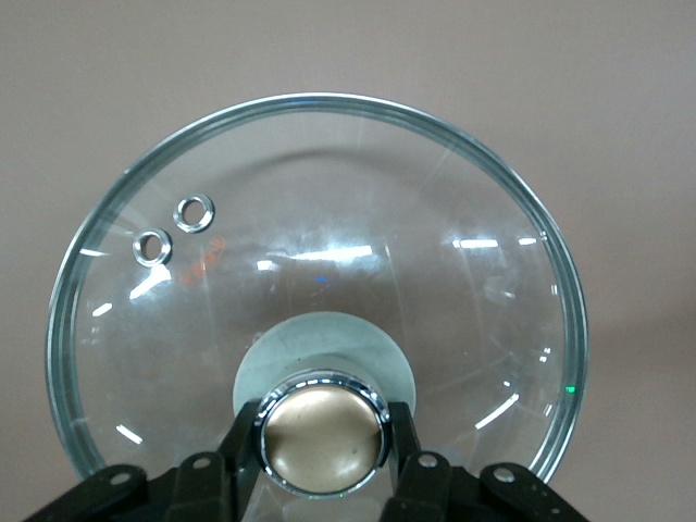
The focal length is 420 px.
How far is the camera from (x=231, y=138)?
0.193 m

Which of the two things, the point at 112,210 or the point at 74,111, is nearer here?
the point at 112,210

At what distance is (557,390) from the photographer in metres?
0.208

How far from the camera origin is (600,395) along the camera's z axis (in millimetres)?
260

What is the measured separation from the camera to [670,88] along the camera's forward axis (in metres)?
0.243

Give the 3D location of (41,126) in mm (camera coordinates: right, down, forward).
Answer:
(-165, -74, 223)

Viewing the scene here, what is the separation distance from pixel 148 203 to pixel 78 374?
82 mm

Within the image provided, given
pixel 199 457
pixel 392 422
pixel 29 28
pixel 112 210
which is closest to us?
pixel 199 457

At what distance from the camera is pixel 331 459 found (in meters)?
0.134

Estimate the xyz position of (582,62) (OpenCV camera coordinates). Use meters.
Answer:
(0.132, -0.116, 0.239)

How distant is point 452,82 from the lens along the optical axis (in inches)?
9.25

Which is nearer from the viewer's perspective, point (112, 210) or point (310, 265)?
point (112, 210)

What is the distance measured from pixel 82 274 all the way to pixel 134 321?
0.104ft

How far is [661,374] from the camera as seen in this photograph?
0.857 feet

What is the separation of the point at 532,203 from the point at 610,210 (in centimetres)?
10.5

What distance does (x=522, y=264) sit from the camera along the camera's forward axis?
0.722 ft

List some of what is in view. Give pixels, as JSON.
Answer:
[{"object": "clear glass lid", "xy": [327, 262]}]

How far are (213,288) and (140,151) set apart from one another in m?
0.088
